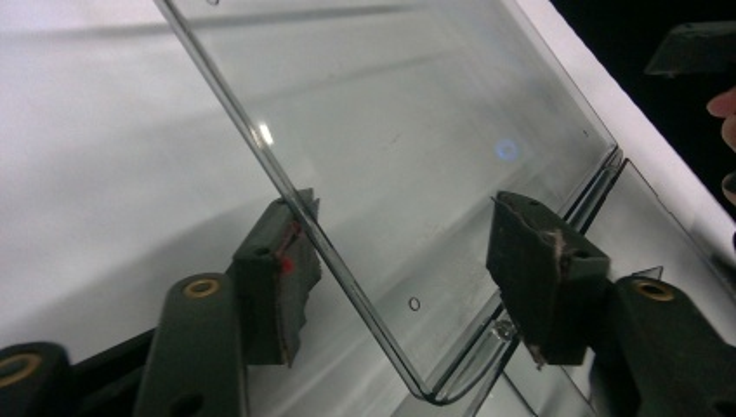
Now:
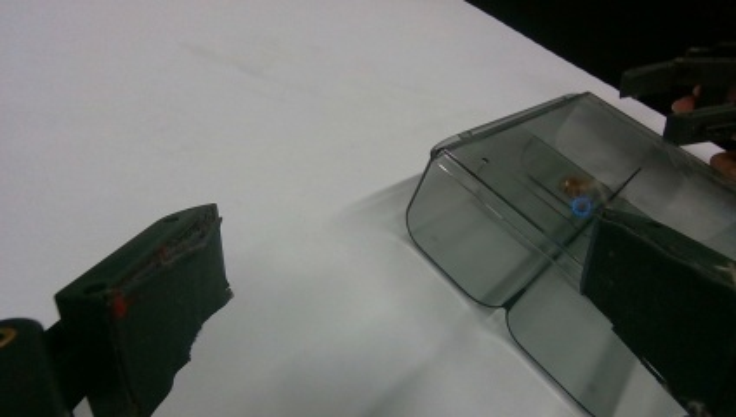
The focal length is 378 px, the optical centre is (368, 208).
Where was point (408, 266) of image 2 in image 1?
out of view
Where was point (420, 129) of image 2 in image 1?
[403, 175]
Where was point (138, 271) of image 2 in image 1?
on the gripper
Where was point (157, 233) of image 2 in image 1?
on the gripper
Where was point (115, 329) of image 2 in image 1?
on the gripper
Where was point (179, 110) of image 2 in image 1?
out of view
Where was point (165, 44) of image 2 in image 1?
out of view
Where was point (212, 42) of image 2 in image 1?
out of view
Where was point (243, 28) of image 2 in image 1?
out of view
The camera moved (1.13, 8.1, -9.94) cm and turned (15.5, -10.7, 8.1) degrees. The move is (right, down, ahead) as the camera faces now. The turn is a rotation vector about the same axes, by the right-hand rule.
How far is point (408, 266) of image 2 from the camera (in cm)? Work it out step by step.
In image 1: out of view, so can't triangulate
Depth by eye ≈ 17.1 cm
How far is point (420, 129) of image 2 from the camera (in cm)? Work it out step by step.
In image 1: (403, 175)
Lens distortion: small
Without the rotation = (403, 175) rotated by (-15.5, 10.7, -8.1) degrees = (480, 269)
Parallax in y = 269 - 129 = 140 px
Pixels from centre = 269 - 208 = 61 px
Depth = (focal length × move down - pixels from centre × move ahead) / parallax = (378 × 8.1 - 61 × (-9.94)) / 140 = (3061.8 - (-606.34)) / 140 = 3668.14 / 140 = 26.2 cm
